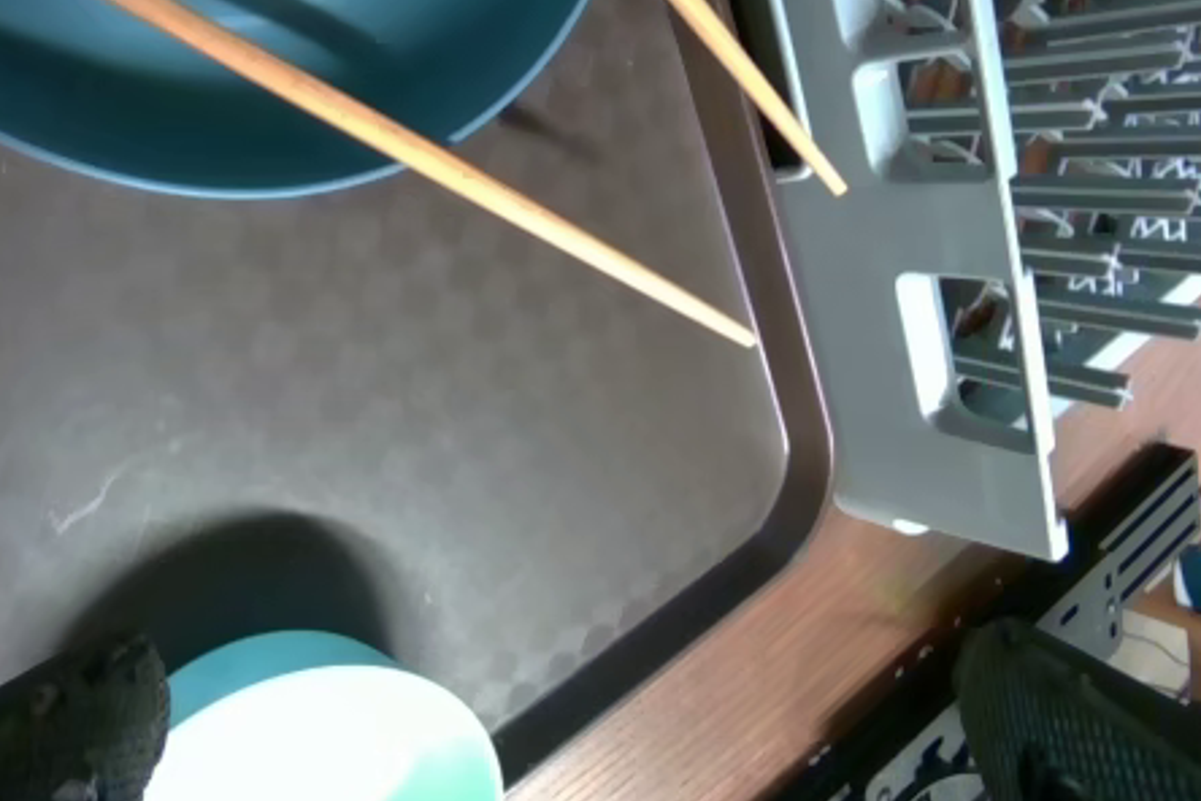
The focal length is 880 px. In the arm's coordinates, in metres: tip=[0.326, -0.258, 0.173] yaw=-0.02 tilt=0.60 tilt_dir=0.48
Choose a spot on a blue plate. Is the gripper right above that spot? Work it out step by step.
Blue plate: pixel (426, 17)
Where the gripper would land: (224, 375)
Error right in the picture: about 0.053 m
Error up in the picture: about 0.098 m
Picture right, in the arm's axes = (cos(yaw), sin(yaw)) = (cos(-0.02), sin(-0.02)) = (1.000, -0.020)
Picture up, in the arm's axes = (-sin(yaw), cos(yaw)) = (0.020, 1.000)
Move = error right * picture right + error up * picture up = 0.053 * (1.000, -0.020) + 0.098 * (0.020, 1.000) = (0.055, 0.097) m
Goal = tip + move = (0.326, -0.258) + (0.055, 0.097) = (0.381, -0.161) m
Distance to move = sqrt(0.055^2 + 0.097^2) = 0.112 m
Lined up (within 0.02 m)? 0.112 >= 0.02, so no
